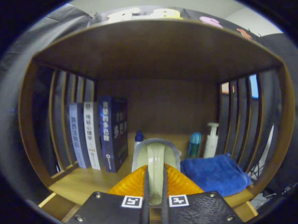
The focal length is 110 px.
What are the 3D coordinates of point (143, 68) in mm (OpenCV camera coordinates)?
(-18, -155, 331)

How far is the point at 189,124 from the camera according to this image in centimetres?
42.6

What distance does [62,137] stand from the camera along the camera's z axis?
0.27m

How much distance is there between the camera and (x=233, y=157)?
27.1cm

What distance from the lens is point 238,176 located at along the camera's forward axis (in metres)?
0.17

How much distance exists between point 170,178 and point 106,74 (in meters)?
0.41

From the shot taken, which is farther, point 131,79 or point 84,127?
point 131,79

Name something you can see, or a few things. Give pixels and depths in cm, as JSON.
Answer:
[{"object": "teal bottle", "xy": [195, 143], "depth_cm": 33.9}, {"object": "wooden countertop", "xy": [84, 183], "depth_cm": 20.7}, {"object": "top board", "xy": [154, 50], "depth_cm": 22.4}, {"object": "folded blue towel", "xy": [215, 172], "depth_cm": 20.5}, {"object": "blue-capped bottle", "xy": [138, 137], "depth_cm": 35.9}, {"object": "white pump bottle", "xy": [211, 140], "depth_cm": 34.1}]

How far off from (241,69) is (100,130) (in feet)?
1.45

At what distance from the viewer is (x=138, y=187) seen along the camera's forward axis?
8.0 cm

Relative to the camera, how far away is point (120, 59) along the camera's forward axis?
0.887ft

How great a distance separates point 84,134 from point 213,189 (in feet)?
1.23

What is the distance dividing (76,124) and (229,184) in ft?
1.40

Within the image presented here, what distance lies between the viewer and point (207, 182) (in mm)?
179

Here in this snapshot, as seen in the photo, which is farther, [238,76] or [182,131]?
[182,131]

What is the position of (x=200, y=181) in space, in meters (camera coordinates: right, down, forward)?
(0.112, 0.173, 0.190)

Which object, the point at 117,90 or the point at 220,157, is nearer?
the point at 220,157

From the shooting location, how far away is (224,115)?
375mm
